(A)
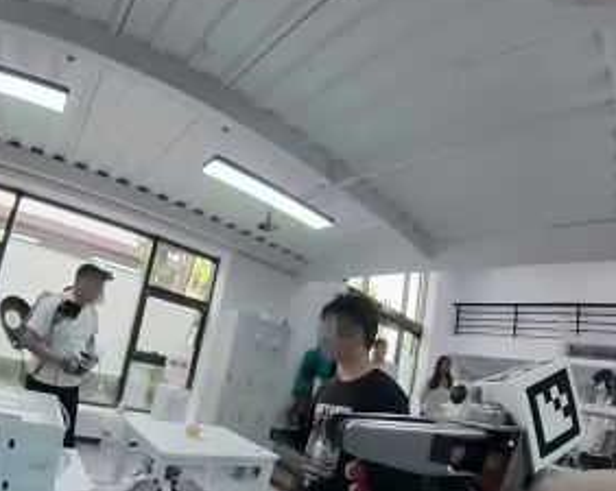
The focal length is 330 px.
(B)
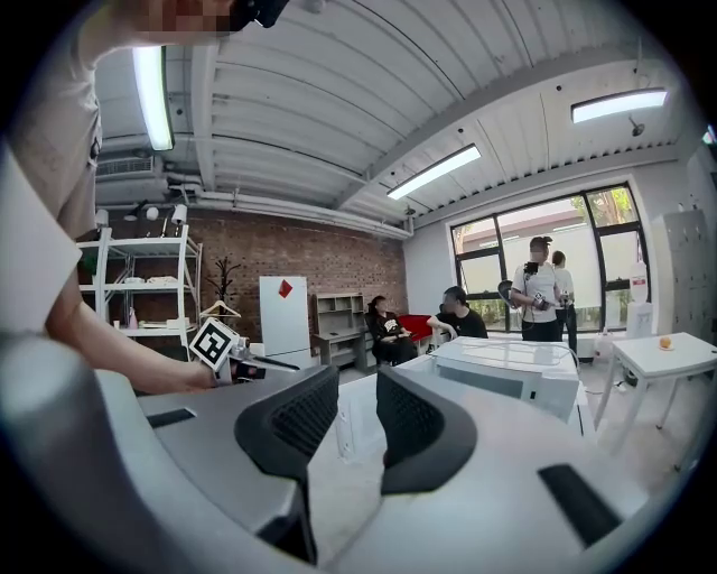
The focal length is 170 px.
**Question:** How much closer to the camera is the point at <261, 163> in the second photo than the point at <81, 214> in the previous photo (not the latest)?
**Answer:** 5.2 feet.

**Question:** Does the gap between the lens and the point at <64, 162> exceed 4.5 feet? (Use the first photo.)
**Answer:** Yes.

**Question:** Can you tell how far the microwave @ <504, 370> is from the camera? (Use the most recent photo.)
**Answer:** 1.1 feet.

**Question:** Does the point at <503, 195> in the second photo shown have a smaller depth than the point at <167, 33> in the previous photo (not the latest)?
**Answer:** No.

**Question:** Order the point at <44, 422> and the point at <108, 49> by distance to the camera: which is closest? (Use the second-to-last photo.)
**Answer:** The point at <44, 422>.

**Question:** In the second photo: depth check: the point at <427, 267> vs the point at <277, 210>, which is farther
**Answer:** The point at <427, 267>.

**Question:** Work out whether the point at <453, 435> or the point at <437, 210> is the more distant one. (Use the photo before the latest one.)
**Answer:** The point at <437, 210>.

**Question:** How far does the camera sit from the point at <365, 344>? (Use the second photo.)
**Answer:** 8.7 feet.

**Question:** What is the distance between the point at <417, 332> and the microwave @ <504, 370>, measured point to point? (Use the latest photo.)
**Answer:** 9.7 feet.

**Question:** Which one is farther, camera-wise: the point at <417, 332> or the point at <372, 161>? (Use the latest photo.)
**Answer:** The point at <417, 332>.

